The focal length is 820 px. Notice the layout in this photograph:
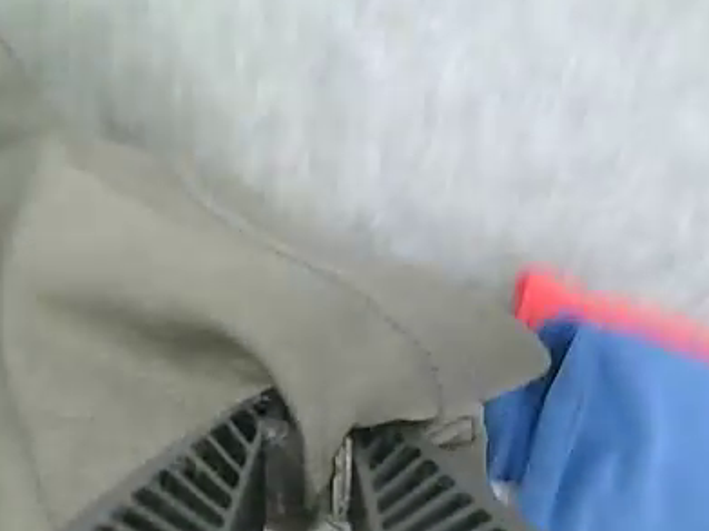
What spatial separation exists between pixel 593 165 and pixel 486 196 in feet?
0.20

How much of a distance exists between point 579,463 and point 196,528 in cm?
23.7

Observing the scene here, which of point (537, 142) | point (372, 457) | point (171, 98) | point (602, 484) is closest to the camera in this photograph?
point (372, 457)

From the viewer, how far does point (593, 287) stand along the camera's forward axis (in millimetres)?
379

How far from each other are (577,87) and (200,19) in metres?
0.19

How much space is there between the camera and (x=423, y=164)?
0.37 m

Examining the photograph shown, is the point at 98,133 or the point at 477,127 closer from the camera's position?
the point at 98,133

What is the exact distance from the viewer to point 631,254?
1.276 feet

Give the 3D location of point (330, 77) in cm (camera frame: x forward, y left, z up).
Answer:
(37.4, 1.1, 8.6)

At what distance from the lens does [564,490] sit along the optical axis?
0.973ft

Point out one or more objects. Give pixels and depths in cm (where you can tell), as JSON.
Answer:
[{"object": "red band", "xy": [635, 314]}, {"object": "blue shirt", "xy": [664, 513], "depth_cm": 32.0}]

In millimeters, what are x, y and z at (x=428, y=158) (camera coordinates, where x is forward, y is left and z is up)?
(375, -34, 49)

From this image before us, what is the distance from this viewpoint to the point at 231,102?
0.36 metres

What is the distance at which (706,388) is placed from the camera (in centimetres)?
33.4

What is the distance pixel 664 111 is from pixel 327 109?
0.589 feet

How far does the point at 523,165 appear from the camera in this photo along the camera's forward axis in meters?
0.39

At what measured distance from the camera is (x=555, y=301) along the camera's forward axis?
0.34 metres

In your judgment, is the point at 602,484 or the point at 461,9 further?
the point at 461,9
